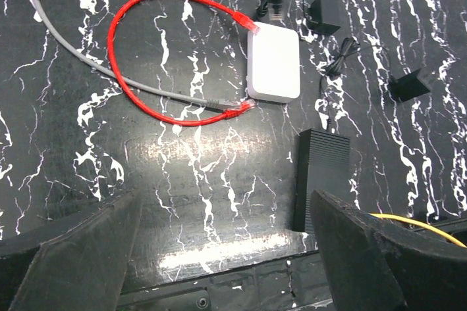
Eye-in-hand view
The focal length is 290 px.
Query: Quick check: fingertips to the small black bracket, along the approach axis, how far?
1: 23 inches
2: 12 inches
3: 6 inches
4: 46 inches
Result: 2
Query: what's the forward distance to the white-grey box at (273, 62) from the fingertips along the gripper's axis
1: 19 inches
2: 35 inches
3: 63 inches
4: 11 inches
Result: 4
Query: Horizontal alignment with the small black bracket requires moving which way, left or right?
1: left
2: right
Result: 2
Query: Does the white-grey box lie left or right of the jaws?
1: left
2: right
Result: 2
